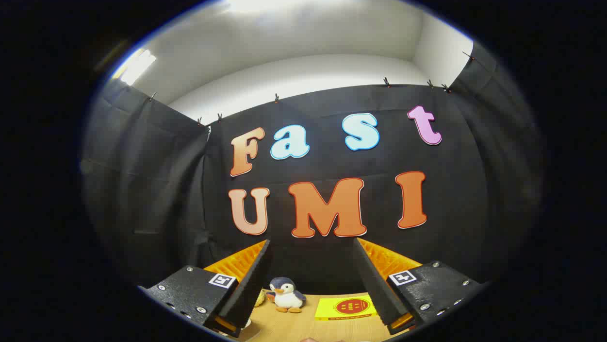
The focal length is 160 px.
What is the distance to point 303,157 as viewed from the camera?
0.794 m

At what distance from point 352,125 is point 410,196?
0.485 meters

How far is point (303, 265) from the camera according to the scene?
668 mm

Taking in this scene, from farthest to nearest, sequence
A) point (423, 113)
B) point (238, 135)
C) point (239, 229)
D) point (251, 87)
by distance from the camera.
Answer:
point (251, 87), point (238, 135), point (239, 229), point (423, 113)

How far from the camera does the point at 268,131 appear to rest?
2.991 feet

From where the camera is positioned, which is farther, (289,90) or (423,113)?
(289,90)

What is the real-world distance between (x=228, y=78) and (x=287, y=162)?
193.6cm

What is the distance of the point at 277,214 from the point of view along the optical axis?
0.771 meters

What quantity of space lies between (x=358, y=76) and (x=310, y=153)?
1154mm

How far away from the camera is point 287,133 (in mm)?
866

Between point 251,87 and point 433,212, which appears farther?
point 251,87

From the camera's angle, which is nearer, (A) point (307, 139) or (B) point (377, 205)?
(B) point (377, 205)

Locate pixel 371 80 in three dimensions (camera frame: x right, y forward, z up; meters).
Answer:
(0.636, 1.185, 1.002)

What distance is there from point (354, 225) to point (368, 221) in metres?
0.064

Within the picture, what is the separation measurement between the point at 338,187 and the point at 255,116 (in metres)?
0.752

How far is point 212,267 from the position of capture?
0.078 metres

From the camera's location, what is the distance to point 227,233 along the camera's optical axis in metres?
0.861

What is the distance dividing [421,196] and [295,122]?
0.787 metres

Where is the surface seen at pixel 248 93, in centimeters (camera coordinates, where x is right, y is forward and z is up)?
(-60.1, 146.3, 96.8)

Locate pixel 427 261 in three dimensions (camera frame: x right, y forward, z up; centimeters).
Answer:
(59.9, 46.4, -50.2)

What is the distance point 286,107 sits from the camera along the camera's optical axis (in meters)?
0.916

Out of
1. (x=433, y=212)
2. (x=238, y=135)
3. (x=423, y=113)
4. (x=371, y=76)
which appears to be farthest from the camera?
(x=371, y=76)

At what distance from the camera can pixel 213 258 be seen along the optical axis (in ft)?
2.703
